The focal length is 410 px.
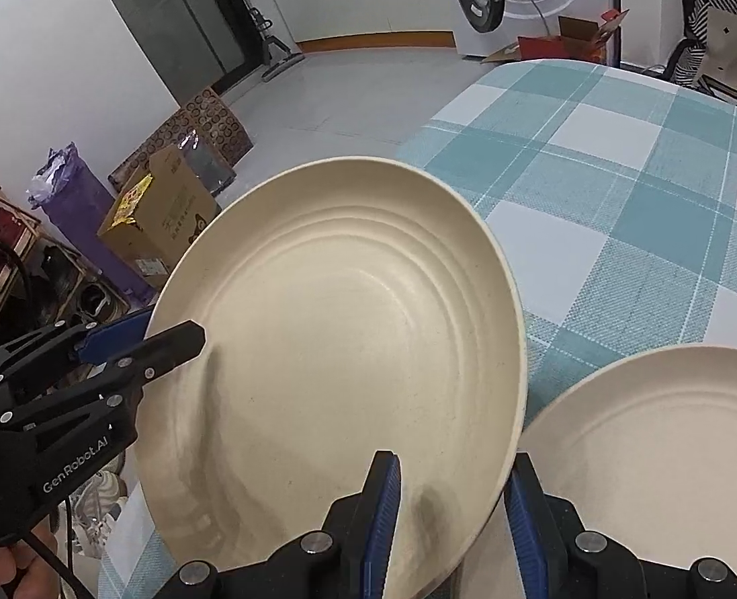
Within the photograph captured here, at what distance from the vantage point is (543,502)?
0.270ft

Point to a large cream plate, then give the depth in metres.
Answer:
(328,330), 0.180 metres

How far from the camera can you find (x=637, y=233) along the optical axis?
0.21 m

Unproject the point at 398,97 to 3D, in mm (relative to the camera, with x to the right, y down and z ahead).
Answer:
(74, -734, 1363)

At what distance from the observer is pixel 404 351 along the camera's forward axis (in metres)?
0.16

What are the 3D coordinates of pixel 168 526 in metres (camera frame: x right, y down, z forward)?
(-0.098, 0.097, 0.154)

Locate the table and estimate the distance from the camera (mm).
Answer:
[664,167], 232 mm

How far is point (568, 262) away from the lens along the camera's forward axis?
8.48 inches

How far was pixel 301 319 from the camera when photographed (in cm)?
18.8

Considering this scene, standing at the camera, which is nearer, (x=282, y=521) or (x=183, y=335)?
(x=282, y=521)

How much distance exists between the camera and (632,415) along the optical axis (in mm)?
144

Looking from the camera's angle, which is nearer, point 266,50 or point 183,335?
point 183,335

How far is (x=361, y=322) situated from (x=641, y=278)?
0.509ft

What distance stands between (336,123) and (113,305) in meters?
0.97

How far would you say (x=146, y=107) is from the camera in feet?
4.04

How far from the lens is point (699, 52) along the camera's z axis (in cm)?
100.2

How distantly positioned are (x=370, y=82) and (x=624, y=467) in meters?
1.70

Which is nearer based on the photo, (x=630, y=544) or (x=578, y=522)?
(x=578, y=522)

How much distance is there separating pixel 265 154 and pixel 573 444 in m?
1.51
